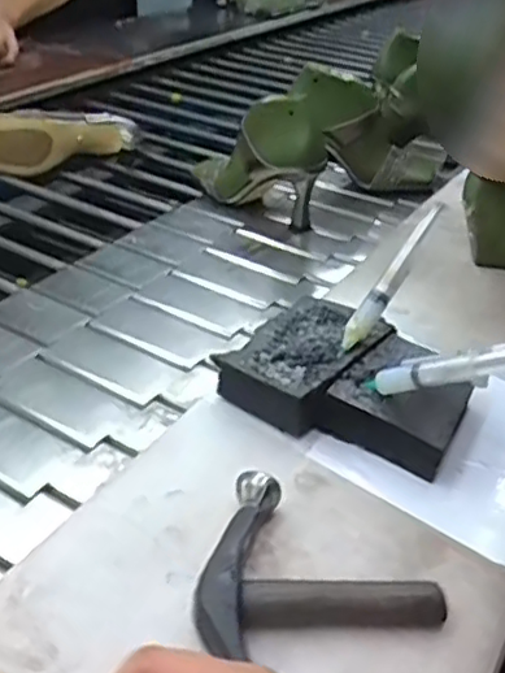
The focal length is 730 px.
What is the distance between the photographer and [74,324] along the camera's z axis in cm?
71.8

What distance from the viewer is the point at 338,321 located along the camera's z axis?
0.579 m

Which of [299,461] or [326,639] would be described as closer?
[326,639]

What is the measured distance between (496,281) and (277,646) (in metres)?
0.463

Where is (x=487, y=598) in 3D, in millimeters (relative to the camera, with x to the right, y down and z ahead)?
(131, 146, 405)

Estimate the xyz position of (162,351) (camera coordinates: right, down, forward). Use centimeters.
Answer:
(-8.3, 1.4, 68.4)

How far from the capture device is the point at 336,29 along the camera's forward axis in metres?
1.967

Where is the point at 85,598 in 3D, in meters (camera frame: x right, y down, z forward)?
(-0.090, 0.141, 0.396)

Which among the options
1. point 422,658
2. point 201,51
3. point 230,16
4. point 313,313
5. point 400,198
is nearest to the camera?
point 422,658

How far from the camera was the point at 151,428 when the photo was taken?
59.6 centimetres

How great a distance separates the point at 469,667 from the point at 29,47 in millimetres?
1452

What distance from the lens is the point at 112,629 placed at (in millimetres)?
381

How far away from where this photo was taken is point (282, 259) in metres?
0.856

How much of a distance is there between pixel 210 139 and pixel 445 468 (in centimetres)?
83.5

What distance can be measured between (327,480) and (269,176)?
19.68 inches

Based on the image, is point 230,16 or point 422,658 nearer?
point 422,658

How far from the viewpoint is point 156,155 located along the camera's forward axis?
1.097 meters

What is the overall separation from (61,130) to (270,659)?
2.737 feet

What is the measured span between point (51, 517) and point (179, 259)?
38.9cm

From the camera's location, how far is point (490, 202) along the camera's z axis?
2.284 feet

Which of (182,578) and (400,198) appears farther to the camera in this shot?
(400,198)

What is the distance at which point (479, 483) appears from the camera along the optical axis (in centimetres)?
48.5

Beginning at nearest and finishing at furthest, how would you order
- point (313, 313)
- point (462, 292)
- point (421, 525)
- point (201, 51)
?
point (421, 525), point (313, 313), point (462, 292), point (201, 51)
